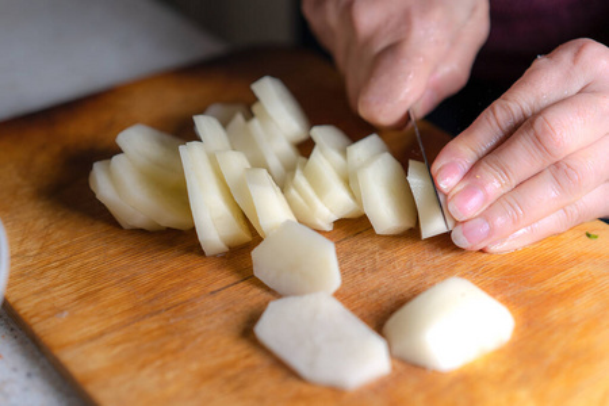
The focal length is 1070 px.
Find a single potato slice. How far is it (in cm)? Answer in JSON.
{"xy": [324, 341], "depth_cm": 35.8}
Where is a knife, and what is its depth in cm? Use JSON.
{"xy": [426, 165], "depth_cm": 42.1}
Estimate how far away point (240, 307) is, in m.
0.385
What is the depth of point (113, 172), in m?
0.425
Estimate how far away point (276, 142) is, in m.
0.459
